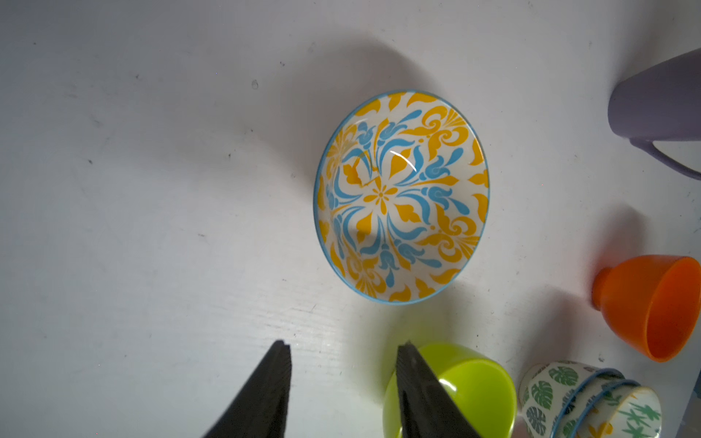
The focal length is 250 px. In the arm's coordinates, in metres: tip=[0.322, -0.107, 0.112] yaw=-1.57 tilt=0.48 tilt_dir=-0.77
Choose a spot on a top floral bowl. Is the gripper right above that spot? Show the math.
Top floral bowl: at (402, 183)
Spot straight below the gripper: (302, 268)
Error right in the image ≈ 0.082 m
Error up in the image ≈ 0.060 m
Image right, in the arm's axes = (cos(yaw), sin(yaw)) = (cos(-1.57), sin(-1.57)) = (0.001, -1.000)
Image up, in the arm's axes = (-sin(yaw), cos(yaw)) = (1.000, 0.001)
Move = error right × image right + error up × image up = 0.082 × (0.001, -1.000) + 0.060 × (1.000, 0.001) = (0.060, -0.082) m
New position = tip + move = (0.322, -0.107) + (0.060, -0.082) = (0.382, -0.189) m
Distance to move = √(0.060² + (-0.082)²) = 0.102 m
Lined up (within 0.02 m)? 0.102 ≥ 0.02, so no
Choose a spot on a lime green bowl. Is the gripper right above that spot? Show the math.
Lime green bowl: at (478, 384)
Spot straight below the gripper: (302, 268)
Error right in the image ≈ 0.142 m
Error up in the image ≈ -0.102 m
Image right, in the arm's axes = (cos(yaw), sin(yaw)) = (cos(-1.57), sin(-1.57)) = (0.001, -1.000)
Image up, in the arm's axes = (-sin(yaw), cos(yaw)) = (1.000, 0.001)
Move = error right × image right + error up × image up = 0.142 × (0.001, -1.000) + (-0.102) × (1.000, 0.001) = (-0.102, -0.142) m
New position = tip + move = (0.322, -0.107) + (-0.102, -0.142) = (0.220, -0.249) m
Distance to move = √((-0.102)² + (-0.142)²) = 0.175 m
Lined up (within 0.02 m)? 0.175 ≥ 0.02, so no
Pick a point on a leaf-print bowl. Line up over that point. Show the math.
Leaf-print bowl: at (626, 414)
Spot straight below the gripper: (302, 268)
Error right in the image ≈ 0.250 m
Error up in the image ≈ -0.120 m
Image right, in the arm's axes = (cos(yaw), sin(yaw)) = (cos(-1.57), sin(-1.57)) = (0.001, -1.000)
Image up, in the arm's axes = (-sin(yaw), cos(yaw)) = (1.000, 0.001)
Move = error right × image right + error up × image up = 0.250 × (0.001, -1.000) + (-0.120) × (1.000, 0.001) = (-0.120, -0.250) m
New position = tip + move = (0.322, -0.107) + (-0.120, -0.250) = (0.202, -0.357) m
Distance to move = √((-0.120)² + (-0.250)²) = 0.277 m
Lined up already (within 0.02 m)? 0.277 ≥ 0.02, so no
